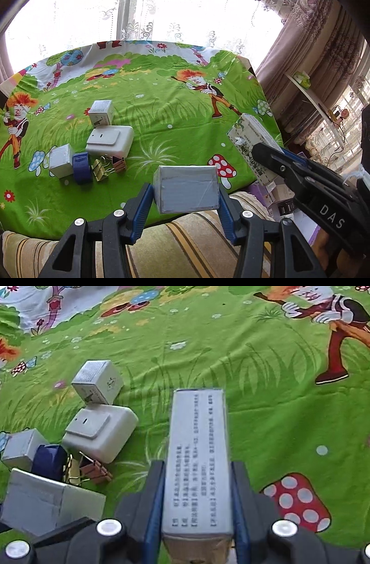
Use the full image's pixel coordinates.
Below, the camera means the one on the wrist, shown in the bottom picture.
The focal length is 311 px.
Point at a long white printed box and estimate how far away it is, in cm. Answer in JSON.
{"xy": [198, 462], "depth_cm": 10.8}
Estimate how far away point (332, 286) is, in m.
0.418
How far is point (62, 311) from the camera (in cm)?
60.0
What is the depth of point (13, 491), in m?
0.139
